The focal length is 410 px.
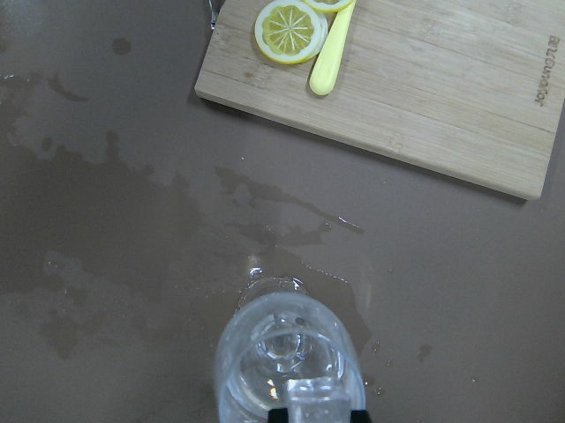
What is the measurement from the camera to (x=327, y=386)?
6.13 inches

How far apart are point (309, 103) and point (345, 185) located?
0.08 metres

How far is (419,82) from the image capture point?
373 millimetres

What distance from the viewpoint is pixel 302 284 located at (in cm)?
37.0

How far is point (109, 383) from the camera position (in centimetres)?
35.3

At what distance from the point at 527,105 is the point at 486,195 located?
0.297ft

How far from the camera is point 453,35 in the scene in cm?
37.8

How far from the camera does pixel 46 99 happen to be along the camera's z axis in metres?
0.37

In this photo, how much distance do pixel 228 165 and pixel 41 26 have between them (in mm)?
213

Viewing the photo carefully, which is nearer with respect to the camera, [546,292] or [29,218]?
[29,218]

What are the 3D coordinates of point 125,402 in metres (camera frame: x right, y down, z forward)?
(-0.136, 0.167, 0.353)

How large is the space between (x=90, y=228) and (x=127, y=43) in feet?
0.57

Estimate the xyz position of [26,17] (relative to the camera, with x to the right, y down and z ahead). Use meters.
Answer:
(-0.235, -0.177, 0.371)

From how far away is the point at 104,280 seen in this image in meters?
0.36

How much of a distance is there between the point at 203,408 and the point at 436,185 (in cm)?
29.2

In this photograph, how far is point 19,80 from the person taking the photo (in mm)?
367

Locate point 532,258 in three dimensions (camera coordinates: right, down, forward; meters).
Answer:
(0.235, 0.046, 0.385)

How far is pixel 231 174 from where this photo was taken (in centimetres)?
37.3

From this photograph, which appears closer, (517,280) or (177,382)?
(177,382)

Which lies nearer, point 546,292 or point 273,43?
point 273,43

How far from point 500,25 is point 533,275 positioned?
0.778 ft
